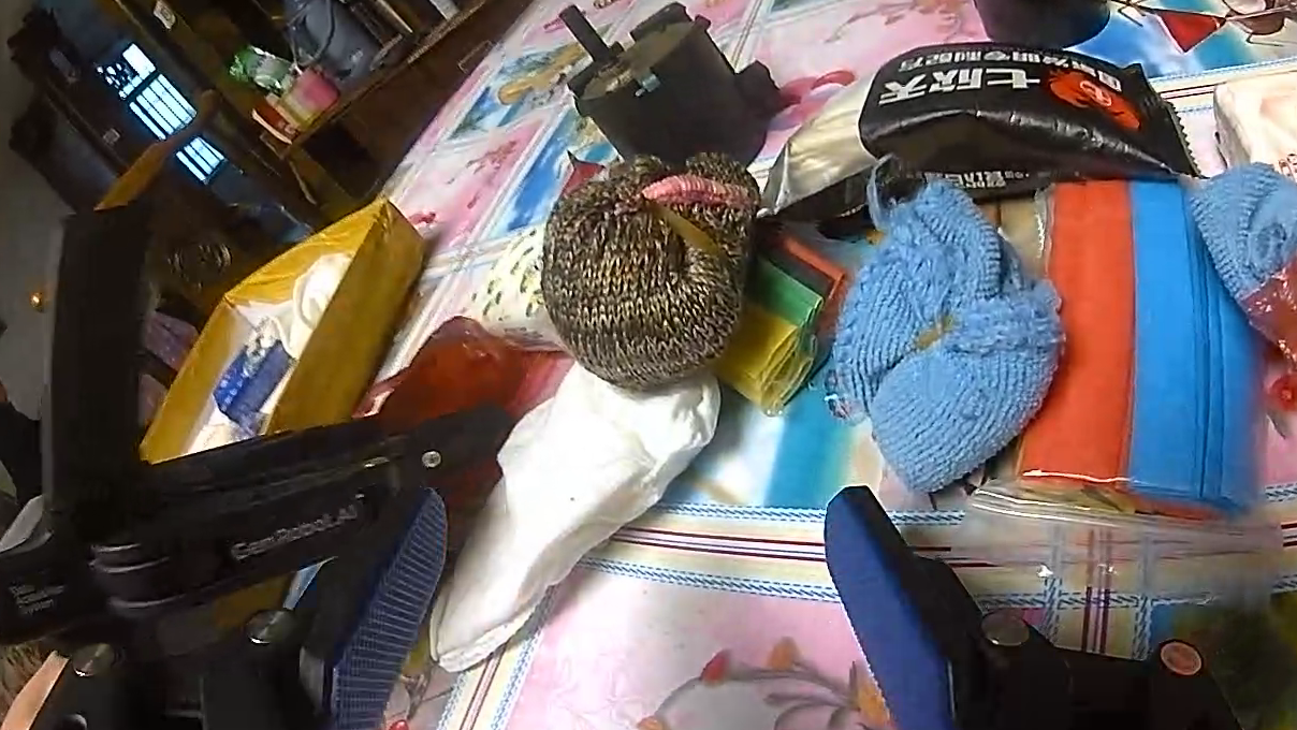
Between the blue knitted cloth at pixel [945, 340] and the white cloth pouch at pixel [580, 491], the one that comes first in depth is the blue knitted cloth.
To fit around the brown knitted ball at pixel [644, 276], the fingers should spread 5.1 centimeters.
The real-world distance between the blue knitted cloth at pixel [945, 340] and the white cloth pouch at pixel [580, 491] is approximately 9.4 centimeters.
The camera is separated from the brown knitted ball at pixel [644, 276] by 15.4 centimeters.
